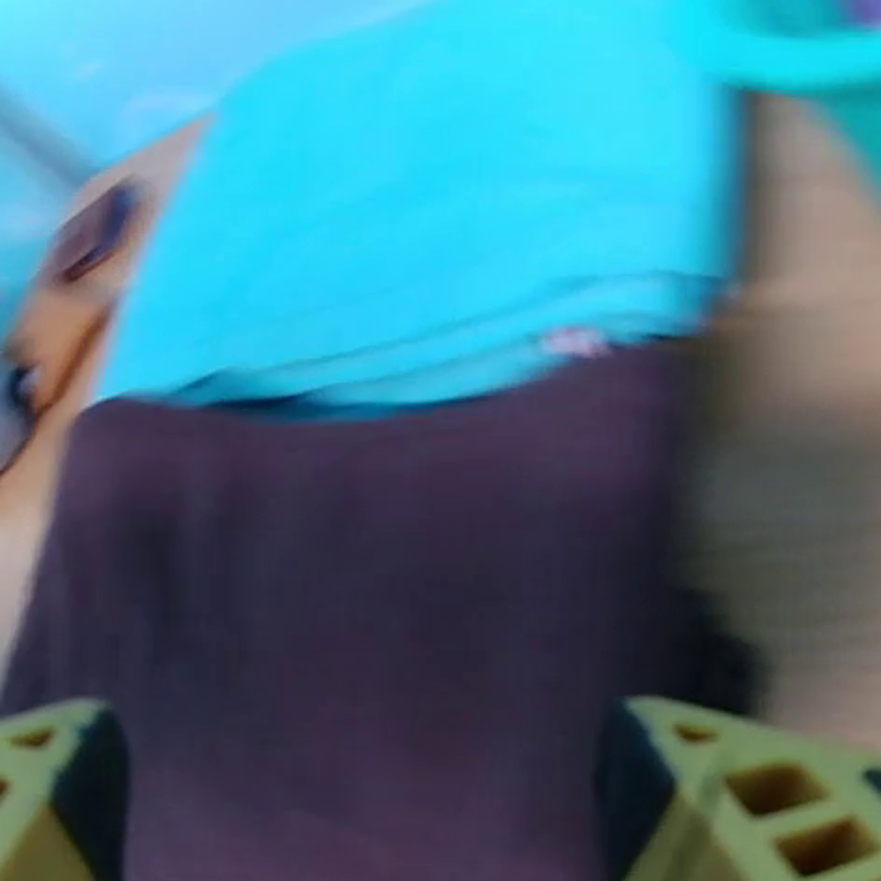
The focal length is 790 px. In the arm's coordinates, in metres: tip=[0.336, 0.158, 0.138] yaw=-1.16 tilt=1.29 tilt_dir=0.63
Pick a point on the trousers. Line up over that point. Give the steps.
Trousers: pixel (381, 590)
Where the gripper would land: (670, 813)
Error right in the picture ≈ -0.067 m
Error up in the picture ≈ 0.077 m
Picture right, in the arm's axes = (cos(yaw), sin(yaw)) = (cos(-1.16), sin(-1.16)) = (0.399, -0.917)
Picture up, in the arm's axes = (-sin(yaw), cos(yaw)) = (0.917, 0.399)
Move = error right × picture right + error up × picture up = -0.067 × (0.399, -0.917) + 0.077 × (0.917, 0.399) = (0.044, 0.092) m
New position = tip + move = (0.336, 0.158) + (0.044, 0.092) = (0.380, 0.250) m
Length of the move = √(0.044² + 0.092²) = 0.102 m
Lined up already (within 0.02 m)? 0.102 ≥ 0.02, so no
